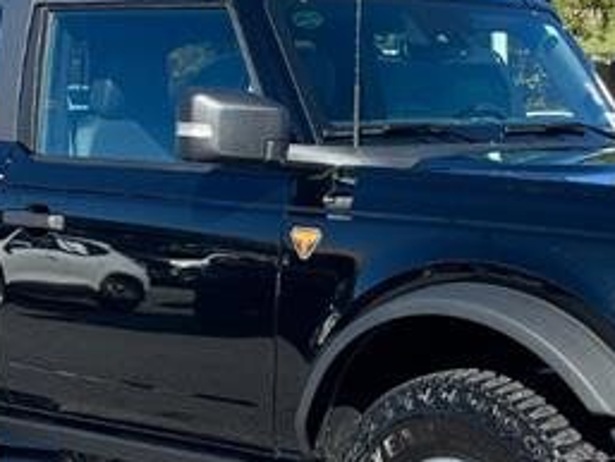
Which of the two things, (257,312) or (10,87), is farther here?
(10,87)

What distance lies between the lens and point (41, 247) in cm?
536

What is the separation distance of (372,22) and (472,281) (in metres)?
1.26

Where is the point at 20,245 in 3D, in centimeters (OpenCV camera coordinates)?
(-91, 5, 544)

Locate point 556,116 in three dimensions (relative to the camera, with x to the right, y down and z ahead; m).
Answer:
(0.81, -0.37, 5.49)

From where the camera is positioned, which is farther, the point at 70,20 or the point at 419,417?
the point at 70,20

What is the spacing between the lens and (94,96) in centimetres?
550

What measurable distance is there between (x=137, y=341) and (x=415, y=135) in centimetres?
103

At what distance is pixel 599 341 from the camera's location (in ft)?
13.3

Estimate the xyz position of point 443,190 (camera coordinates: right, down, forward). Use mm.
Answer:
(354, -105, 4393)

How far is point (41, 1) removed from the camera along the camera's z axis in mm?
5694

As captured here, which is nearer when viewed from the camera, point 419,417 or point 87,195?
point 419,417

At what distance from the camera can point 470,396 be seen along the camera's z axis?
13.8 ft

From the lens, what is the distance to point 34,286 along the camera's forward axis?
5.40 m

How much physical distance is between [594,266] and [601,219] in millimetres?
120

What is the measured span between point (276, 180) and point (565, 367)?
1154 mm

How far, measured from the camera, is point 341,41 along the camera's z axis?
5.16 metres

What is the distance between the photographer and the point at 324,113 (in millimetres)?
4898

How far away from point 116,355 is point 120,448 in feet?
0.96

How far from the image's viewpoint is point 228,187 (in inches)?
192

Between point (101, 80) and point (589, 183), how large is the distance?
1.93 metres
